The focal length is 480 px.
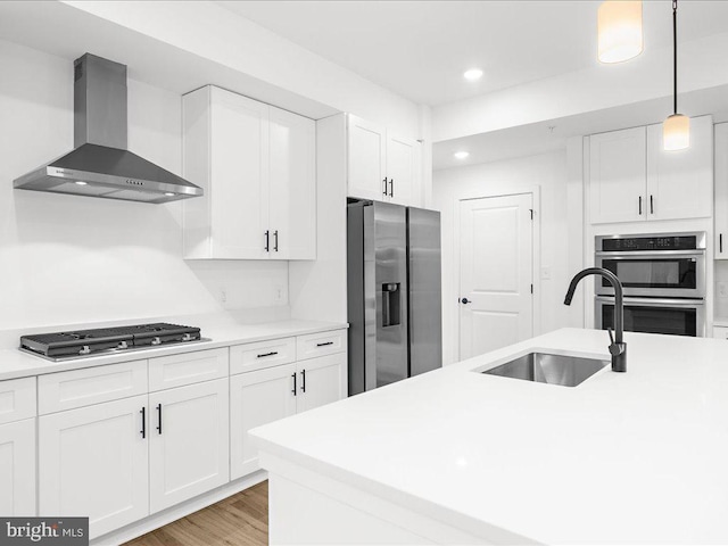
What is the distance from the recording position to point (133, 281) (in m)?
2.84

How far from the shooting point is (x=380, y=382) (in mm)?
3357

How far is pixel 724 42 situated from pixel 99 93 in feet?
12.0

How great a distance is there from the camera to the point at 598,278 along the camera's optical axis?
400 cm

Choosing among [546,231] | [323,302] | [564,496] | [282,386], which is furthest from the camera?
[546,231]

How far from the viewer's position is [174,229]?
304 centimetres

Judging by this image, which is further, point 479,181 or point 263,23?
point 479,181

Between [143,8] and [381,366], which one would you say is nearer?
[143,8]

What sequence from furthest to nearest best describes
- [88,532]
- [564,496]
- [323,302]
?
[323,302]
[88,532]
[564,496]

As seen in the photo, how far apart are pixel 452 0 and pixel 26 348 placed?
278cm

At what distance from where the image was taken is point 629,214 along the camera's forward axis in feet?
12.4

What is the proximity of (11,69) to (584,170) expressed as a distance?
395 centimetres

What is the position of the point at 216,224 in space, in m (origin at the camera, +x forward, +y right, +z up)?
(2.91, -0.89, 0.29)

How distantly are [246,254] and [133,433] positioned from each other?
4.12ft

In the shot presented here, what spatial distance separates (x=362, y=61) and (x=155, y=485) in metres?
2.87

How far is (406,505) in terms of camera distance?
820 millimetres

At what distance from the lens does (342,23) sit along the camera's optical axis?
2.83 meters

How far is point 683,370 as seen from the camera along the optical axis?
1774mm

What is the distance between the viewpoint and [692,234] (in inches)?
140

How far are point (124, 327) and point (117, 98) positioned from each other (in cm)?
124

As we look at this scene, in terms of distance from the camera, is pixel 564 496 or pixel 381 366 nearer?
pixel 564 496

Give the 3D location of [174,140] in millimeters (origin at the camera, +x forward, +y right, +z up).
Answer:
(3049, -1200, 840)

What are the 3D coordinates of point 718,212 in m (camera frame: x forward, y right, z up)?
(3.57, 2.63, 0.45)
